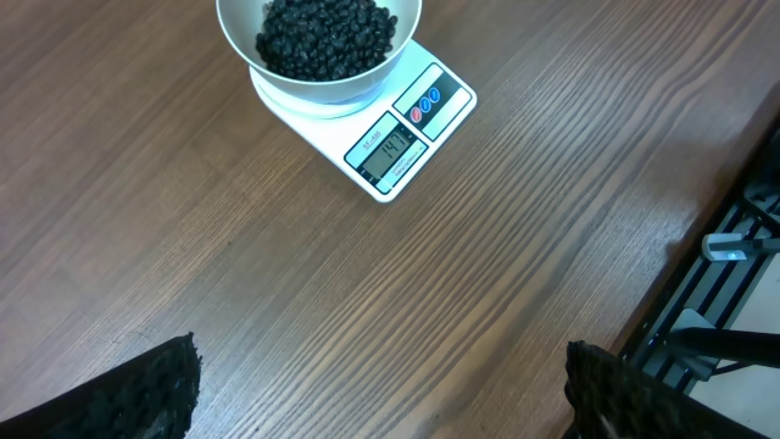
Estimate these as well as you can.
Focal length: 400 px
Work out how far the scale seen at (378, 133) is from the camera's viewpoint.
Answer:
15.1 in
State the distance between the gripper fingertips and the white bowl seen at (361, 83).
Answer:
10.6 in
distance left right from fingers to the scale?
Answer:
0.5 in left
